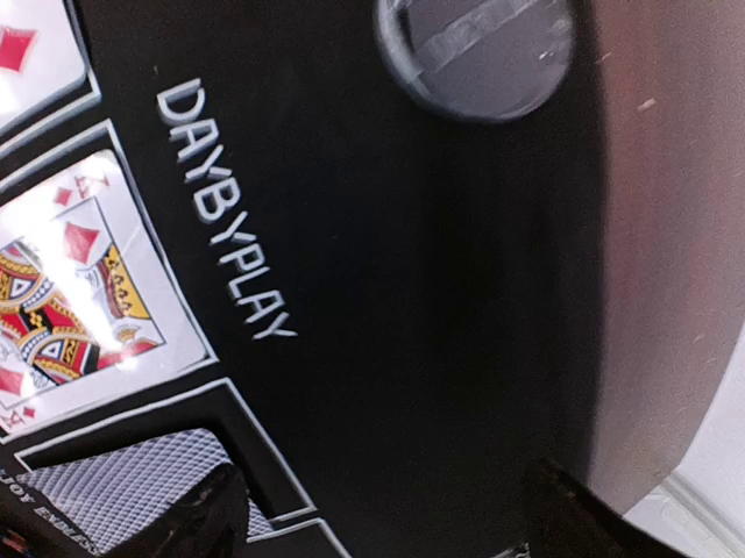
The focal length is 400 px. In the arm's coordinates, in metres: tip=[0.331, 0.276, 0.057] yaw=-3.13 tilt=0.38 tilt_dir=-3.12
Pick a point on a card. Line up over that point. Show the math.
Card: at (97, 326)
Where the gripper would land: (339, 401)
Error right in the image ≈ -0.068 m
Error up in the image ≈ 0.041 m
Image right, in the arm's axes = (cos(yaw), sin(yaw)) = (cos(-3.13), sin(-3.13)) = (-1.000, -0.012)
Image up, in the arm's axes = (-sin(yaw), cos(yaw)) = (0.012, -1.000)
Move = error right × image right + error up × image up = -0.068 × (-1.000, -0.012) + 0.041 × (0.012, -1.000) = (0.068, -0.040) m
New position = tip + move = (0.331, 0.276) + (0.068, -0.040) = (0.399, 0.236) m
Distance to move = √(0.068² + (-0.040)²) = 0.079 m
Lined up before the move (within 0.02 m)? 0.079 ≥ 0.02, so no
